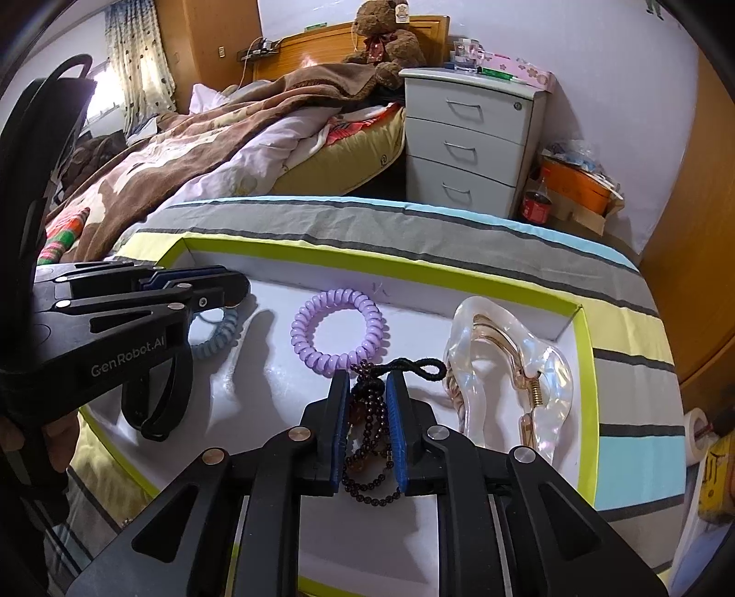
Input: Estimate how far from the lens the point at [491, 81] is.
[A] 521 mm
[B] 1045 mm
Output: A
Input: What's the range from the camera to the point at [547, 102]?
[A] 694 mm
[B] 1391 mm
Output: A
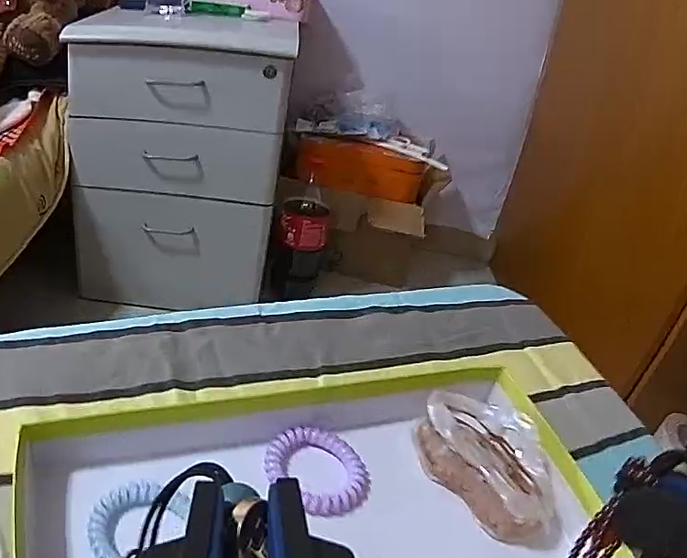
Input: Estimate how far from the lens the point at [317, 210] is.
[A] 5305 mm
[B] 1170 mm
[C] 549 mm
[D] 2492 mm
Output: B
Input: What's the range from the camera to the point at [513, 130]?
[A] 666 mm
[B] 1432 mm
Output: B
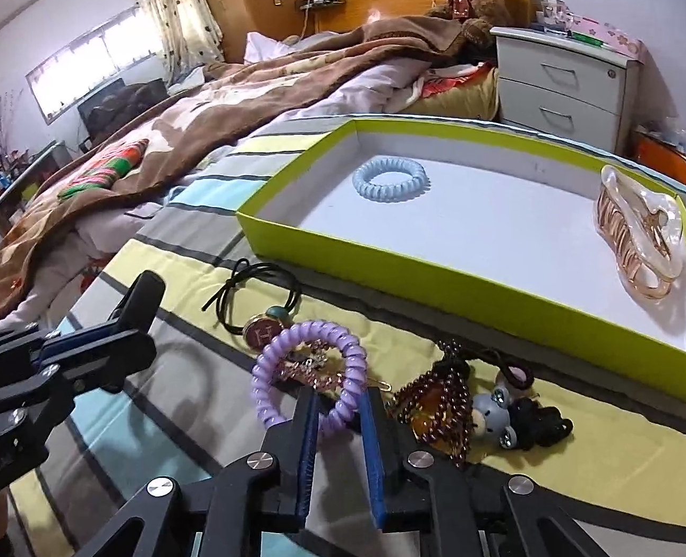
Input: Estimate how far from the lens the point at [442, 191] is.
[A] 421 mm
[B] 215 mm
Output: B
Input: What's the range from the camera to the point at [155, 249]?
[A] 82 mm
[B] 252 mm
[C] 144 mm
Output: B
